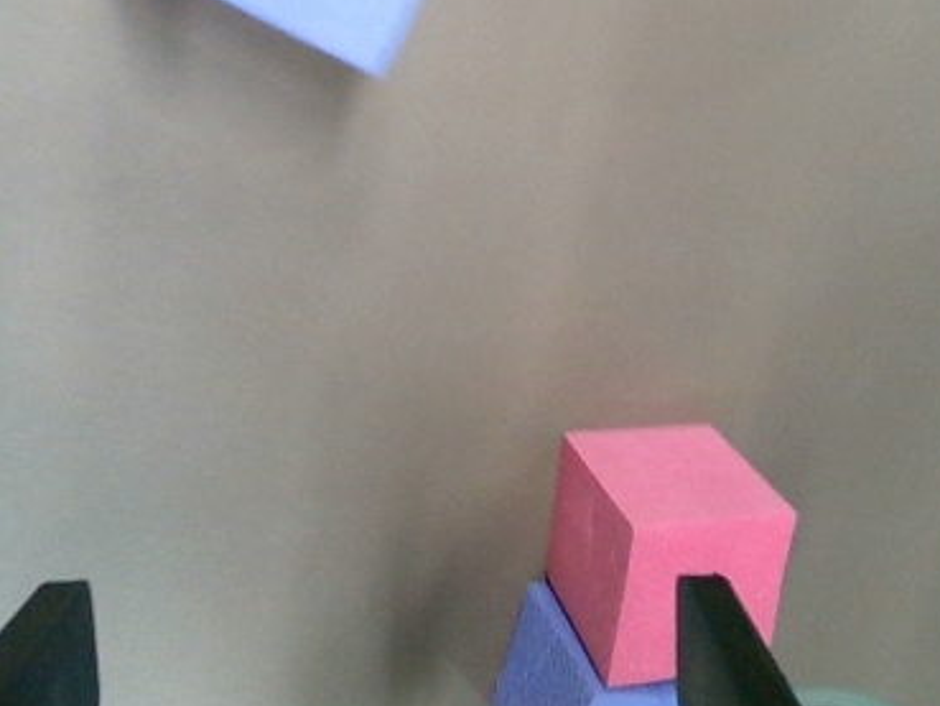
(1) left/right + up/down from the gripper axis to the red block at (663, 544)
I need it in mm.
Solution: 78 millimetres right and 55 millimetres down
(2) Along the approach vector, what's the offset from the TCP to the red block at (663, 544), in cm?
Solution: 13.6 centimetres
